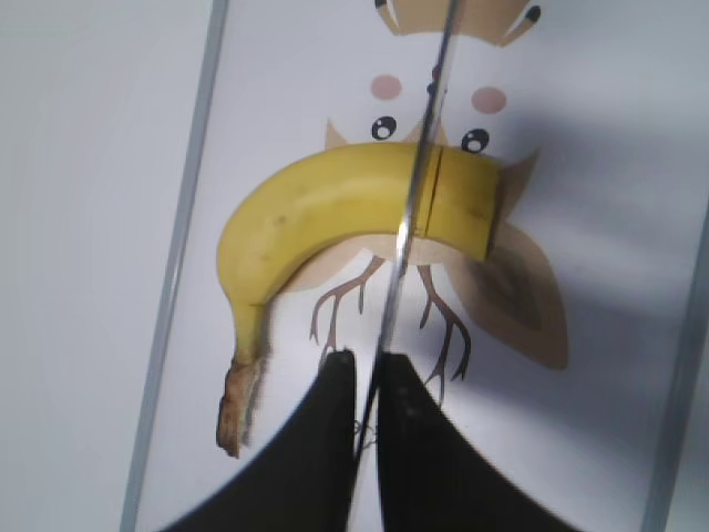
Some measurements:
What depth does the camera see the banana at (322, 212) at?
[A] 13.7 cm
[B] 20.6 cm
[B] 20.6 cm
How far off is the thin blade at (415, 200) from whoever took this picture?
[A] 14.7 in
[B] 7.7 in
[B] 7.7 in
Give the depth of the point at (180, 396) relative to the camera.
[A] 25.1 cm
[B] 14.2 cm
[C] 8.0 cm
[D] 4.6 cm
[A] 25.1 cm
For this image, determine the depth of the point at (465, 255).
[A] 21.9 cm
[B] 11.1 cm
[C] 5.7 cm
[A] 21.9 cm
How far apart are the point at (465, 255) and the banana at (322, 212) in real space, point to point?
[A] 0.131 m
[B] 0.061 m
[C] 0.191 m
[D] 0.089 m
[B] 0.061 m
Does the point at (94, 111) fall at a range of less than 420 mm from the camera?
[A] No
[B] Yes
[B] Yes
